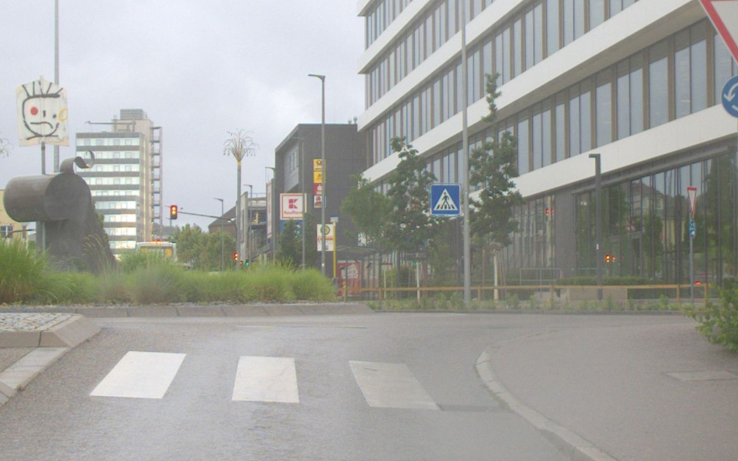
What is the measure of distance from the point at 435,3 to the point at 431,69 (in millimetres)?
1619

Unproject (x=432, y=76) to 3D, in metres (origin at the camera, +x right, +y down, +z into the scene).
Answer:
(1.57, -3.78, 52.87)

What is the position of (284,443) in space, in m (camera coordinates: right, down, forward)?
(-0.51, 1.28, 12.93)

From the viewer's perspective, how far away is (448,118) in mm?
52863

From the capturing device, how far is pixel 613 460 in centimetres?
1234

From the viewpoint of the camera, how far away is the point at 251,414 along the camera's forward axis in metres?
14.5

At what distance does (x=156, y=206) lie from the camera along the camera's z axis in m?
9.81

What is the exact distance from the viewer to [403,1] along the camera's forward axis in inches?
2090

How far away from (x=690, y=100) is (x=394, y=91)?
4078cm

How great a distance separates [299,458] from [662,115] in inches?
115

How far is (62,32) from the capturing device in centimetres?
981

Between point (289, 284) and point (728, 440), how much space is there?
2157 centimetres

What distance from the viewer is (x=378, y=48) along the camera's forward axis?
173 ft

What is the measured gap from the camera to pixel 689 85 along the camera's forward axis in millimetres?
12169

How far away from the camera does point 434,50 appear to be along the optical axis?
5242 cm

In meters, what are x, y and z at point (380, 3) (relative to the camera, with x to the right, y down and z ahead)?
(0.29, -5.55, 52.57)
